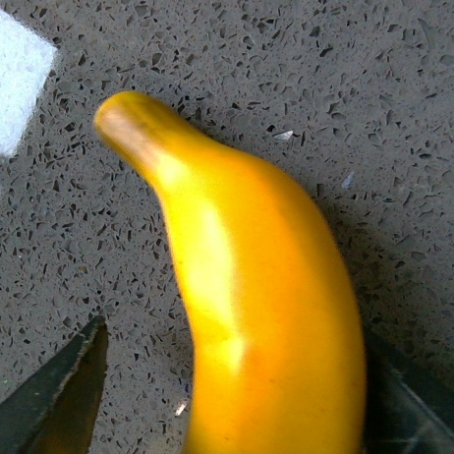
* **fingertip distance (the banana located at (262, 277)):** 0.033 m
